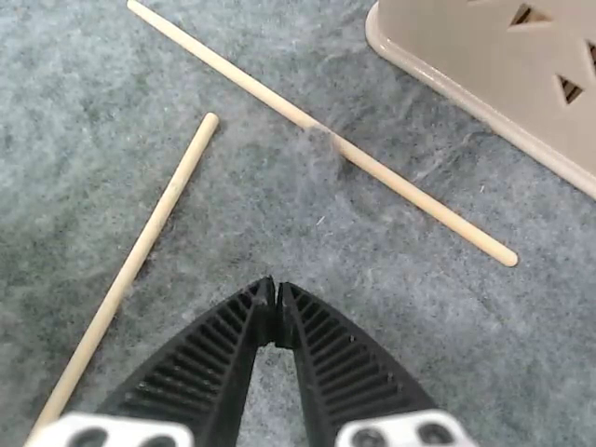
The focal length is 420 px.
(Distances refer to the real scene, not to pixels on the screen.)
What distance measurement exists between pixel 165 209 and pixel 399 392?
113 mm

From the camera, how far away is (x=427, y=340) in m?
0.15

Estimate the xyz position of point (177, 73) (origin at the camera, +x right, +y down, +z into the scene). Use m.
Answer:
(-0.056, -0.065, 0.181)

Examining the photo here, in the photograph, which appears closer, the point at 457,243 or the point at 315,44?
the point at 457,243

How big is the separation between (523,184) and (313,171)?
82 mm

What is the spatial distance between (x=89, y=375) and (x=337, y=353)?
0.328ft

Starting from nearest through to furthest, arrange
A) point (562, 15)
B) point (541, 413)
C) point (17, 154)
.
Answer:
point (562, 15) → point (541, 413) → point (17, 154)

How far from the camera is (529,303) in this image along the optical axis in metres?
0.15

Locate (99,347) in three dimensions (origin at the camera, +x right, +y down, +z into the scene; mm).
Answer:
(-74, 44, 150)

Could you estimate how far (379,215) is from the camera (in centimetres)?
16.1

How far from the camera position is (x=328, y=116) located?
0.570 feet

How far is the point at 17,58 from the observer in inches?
7.34

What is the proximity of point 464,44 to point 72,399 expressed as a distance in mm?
185

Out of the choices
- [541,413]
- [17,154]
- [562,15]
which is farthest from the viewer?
[17,154]

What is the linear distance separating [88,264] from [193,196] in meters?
0.05

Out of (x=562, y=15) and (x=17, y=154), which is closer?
(x=562, y=15)

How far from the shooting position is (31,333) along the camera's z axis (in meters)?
0.15

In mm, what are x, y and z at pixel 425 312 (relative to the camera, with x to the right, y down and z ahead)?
(42, 32, 151)

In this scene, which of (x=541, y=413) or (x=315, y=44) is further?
(x=315, y=44)

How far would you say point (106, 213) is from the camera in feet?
0.54

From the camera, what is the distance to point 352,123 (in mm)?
172

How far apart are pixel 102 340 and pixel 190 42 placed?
128 millimetres

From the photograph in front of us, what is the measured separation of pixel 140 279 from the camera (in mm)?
157
